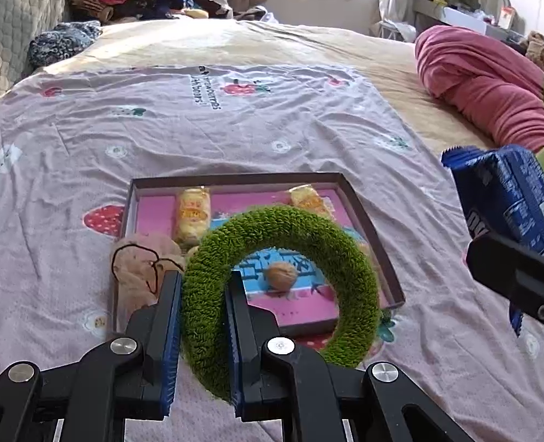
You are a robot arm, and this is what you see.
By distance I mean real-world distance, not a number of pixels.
line length the spot at x=361, y=66 to the spot at x=215, y=307: 1.124m.
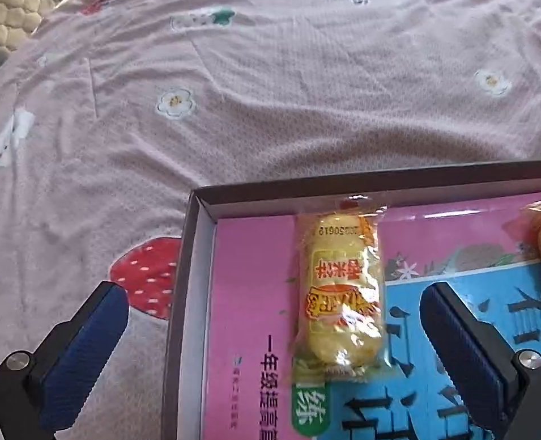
line length the spot at x=67, y=404 to the spot at x=328, y=47: 0.311m.
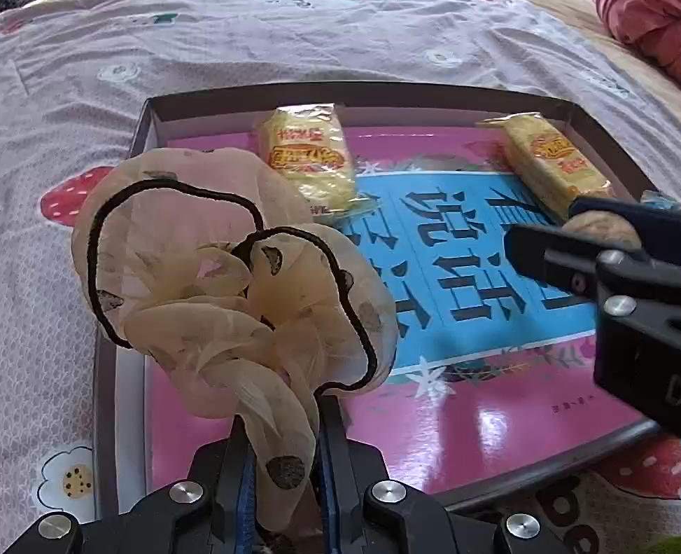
line length the spot at x=562, y=288 to the spot at x=199, y=259: 0.105m.
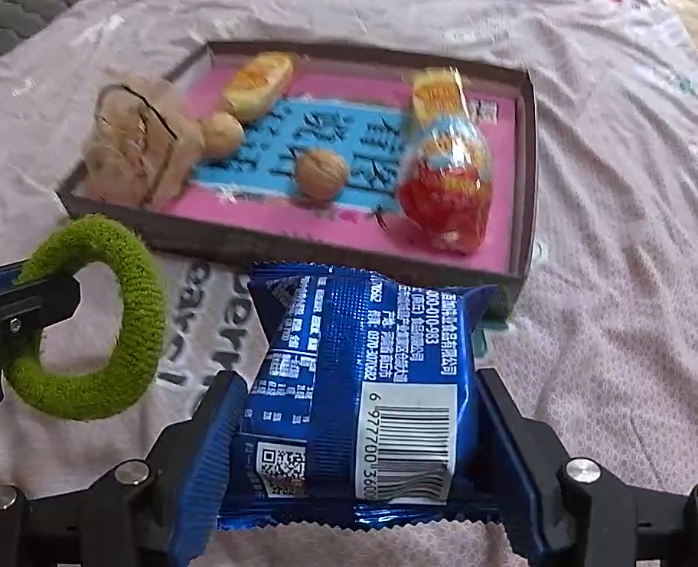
line length the spot at x=222, y=433 to the spot at x=242, y=250: 0.172m.
